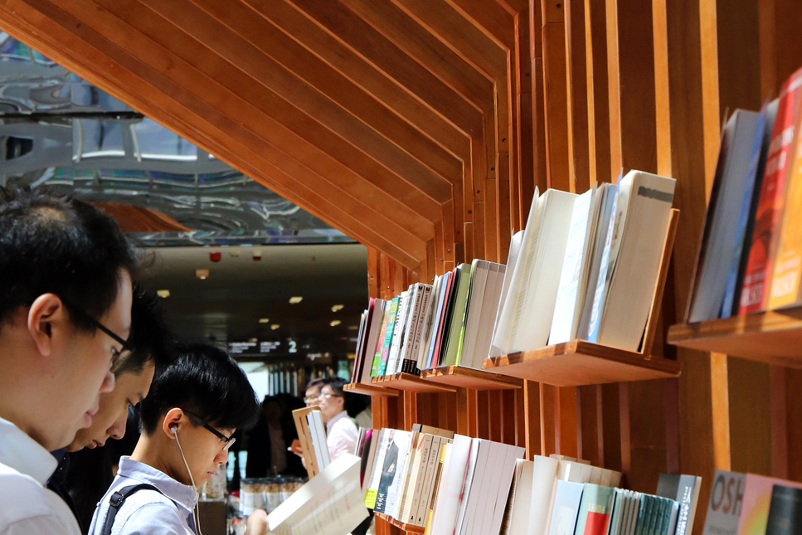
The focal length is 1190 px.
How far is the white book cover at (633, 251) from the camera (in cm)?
203.9
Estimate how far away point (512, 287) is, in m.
2.648
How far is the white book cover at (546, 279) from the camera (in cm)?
242.4
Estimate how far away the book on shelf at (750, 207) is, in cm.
148.9
